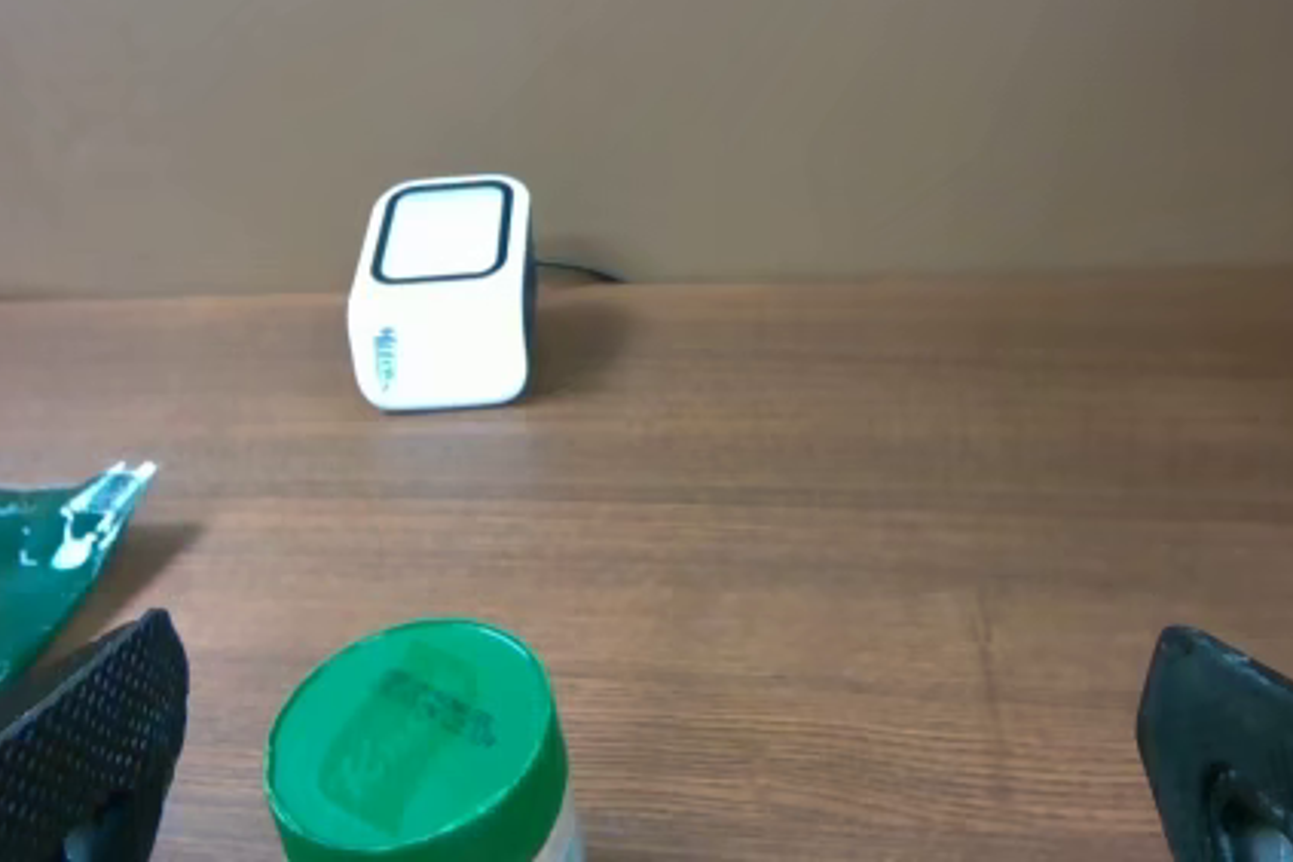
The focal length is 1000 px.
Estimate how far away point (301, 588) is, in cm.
39.5
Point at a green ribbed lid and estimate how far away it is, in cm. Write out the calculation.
Location: (417, 768)
Edge pixels: (270, 741), (560, 741)
Span in the image = 560 - 270 = 290 px
Real span ~ 6.5 cm
Distance from the camera = focal length * real span / span in the image = 1000 * 6.5 / 290 = 22.4 cm
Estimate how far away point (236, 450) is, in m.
0.494
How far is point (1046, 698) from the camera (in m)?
0.320
